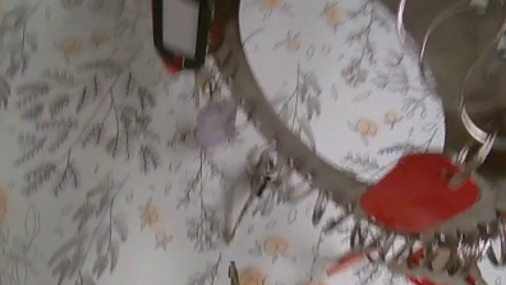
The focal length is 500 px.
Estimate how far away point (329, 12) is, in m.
0.354
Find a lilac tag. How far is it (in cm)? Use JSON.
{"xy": [217, 116], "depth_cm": 31.9}
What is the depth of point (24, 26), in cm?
33.6
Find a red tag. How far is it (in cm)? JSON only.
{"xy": [413, 200], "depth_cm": 14.3}
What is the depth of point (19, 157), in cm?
30.2
